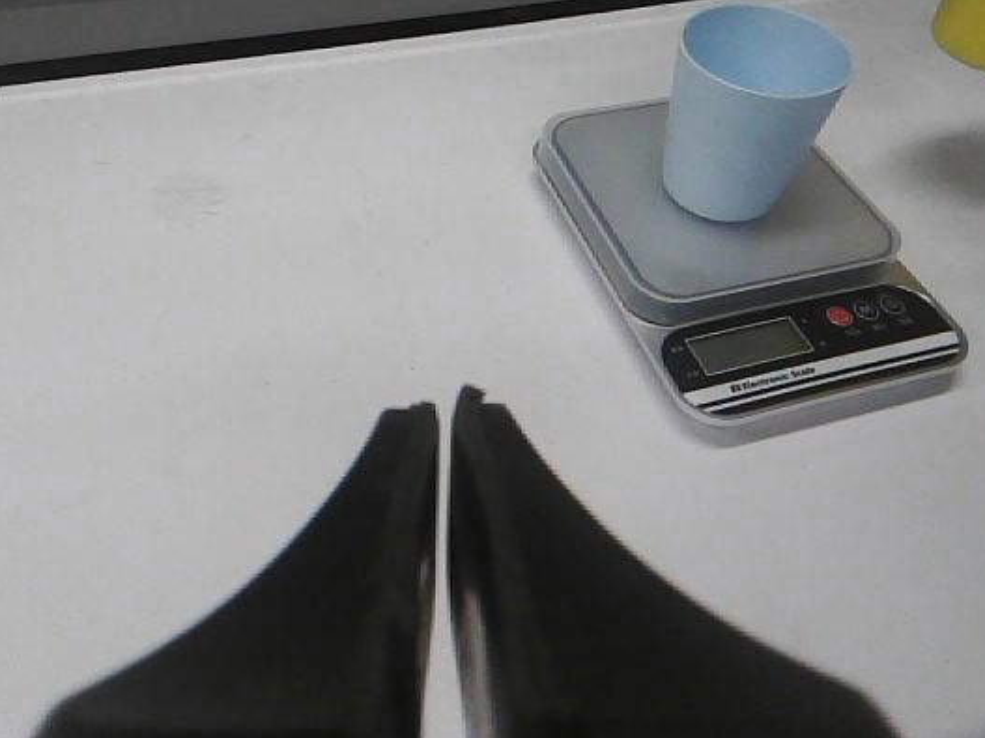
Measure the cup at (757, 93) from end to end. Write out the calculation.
Physical size ≈ 10.1 cm
Endpoints: (730, 221), (776, 8)
Apparent size = √((776 − 730)² + (221 − 8)²) = 218 px
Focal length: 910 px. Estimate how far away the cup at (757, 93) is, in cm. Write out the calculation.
Distance = focal length × physical size ÷ apparent size = 910 × 10.1 ÷ 218 = 42.2 cm
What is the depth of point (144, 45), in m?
0.581
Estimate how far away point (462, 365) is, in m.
0.425
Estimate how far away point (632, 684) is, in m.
0.062
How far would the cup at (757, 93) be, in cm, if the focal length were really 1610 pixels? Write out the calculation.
Distance = focal length × physical size ÷ apparent size = 1610 × 10.1 ÷ 218 = 74.6 cm
